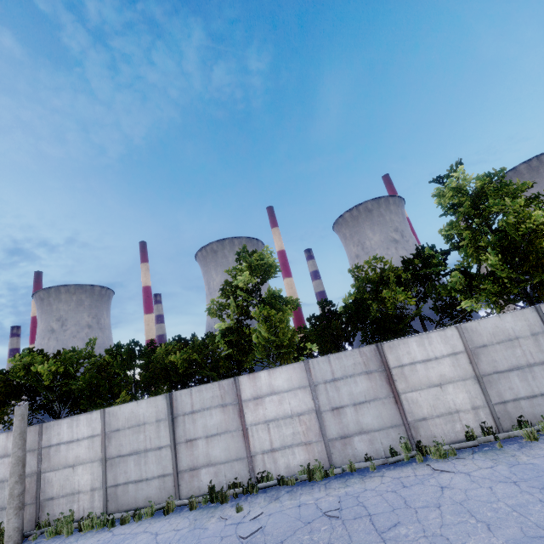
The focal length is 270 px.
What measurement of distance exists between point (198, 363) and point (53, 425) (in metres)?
6.23

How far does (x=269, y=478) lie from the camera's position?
9.67m

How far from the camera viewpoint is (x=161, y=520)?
8883mm

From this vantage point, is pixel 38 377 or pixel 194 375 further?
pixel 38 377

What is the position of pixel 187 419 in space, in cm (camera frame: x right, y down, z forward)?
(-339, 590, 1089)

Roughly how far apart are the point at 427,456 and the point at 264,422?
551 cm

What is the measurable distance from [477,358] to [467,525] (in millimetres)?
5864

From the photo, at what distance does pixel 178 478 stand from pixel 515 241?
16.7m

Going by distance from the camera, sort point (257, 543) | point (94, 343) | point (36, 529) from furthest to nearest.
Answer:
point (94, 343) → point (36, 529) → point (257, 543)

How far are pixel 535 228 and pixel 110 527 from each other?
64.4ft

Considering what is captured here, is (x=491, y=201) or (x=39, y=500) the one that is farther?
(x=491, y=201)

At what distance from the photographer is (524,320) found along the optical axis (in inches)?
390

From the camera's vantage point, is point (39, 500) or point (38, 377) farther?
point (38, 377)

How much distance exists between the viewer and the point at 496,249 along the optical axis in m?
11.4

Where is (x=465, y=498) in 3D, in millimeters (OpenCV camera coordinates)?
(4541, 5319, 6387)

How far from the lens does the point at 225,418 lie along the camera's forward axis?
10.7 m

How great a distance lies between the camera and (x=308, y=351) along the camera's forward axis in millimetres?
14500

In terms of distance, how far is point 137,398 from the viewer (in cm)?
1505

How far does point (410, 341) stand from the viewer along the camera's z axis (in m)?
10.2

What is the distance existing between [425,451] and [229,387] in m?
7.21

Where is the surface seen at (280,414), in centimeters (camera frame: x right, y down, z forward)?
(31, 544, 1040)

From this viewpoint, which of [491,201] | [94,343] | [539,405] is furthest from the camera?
[94,343]

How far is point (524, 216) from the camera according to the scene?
11.6m
